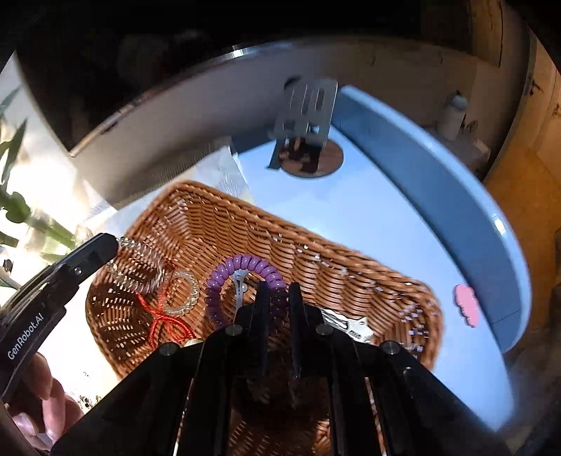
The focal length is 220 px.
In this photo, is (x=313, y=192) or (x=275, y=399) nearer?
(x=275, y=399)

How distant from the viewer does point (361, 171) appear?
0.887 feet

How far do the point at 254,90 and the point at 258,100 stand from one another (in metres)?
0.021

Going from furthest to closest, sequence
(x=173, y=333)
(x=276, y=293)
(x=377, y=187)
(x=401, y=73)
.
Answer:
(x=401, y=73) → (x=377, y=187) → (x=173, y=333) → (x=276, y=293)

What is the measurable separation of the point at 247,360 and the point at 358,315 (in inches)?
5.02

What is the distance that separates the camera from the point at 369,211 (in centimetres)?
23.8

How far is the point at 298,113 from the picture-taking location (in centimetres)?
23.1

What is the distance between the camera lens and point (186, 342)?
0.166 metres

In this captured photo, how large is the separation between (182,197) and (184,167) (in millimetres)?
118

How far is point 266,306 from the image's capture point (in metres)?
0.095

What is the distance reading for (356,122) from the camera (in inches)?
10.59

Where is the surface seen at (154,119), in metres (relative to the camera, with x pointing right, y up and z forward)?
(-0.196, 0.179, 0.261)

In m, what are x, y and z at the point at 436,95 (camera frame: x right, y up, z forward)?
(0.418, 0.367, 0.370)

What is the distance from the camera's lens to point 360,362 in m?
0.062

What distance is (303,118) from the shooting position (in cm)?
23.0

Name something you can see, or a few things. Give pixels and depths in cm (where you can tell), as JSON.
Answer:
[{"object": "purple coil hair tie", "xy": [242, 270]}, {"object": "pink clip", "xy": [467, 304]}, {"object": "blue bench", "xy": [368, 218], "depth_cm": 23.4}]

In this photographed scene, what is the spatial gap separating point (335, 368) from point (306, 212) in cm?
20.3

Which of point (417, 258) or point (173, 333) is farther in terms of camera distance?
point (417, 258)
